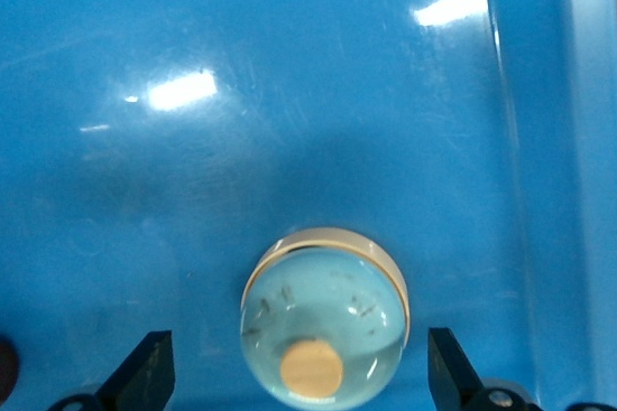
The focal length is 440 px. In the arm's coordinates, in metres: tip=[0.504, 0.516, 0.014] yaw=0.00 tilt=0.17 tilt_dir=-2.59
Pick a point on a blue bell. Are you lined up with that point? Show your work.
Blue bell: at (324, 321)
Spot straight below the gripper: (300, 337)
Error right in the image ≈ 0.013 m
Error up in the image ≈ 0.019 m
Image right, in the arm's axes = (cos(yaw), sin(yaw)) = (cos(0.00), sin(0.00)) = (1.000, 0.000)
Image up, in the arm's axes = (-sin(yaw), cos(yaw)) = (0.000, 1.000)
Move = error right · image right + error up · image up = 0.013 · (1.000, 0.000) + 0.019 · (0.000, 1.000) = (0.013, 0.019) m
Goal = tip + move = (0.504, 0.516) + (0.013, 0.019) = (0.517, 0.535) m
Length of the move = √(0.013² + 0.019²) = 0.023 m
Lined up (within 0.02 m)? 0.023 ≥ 0.02, so no
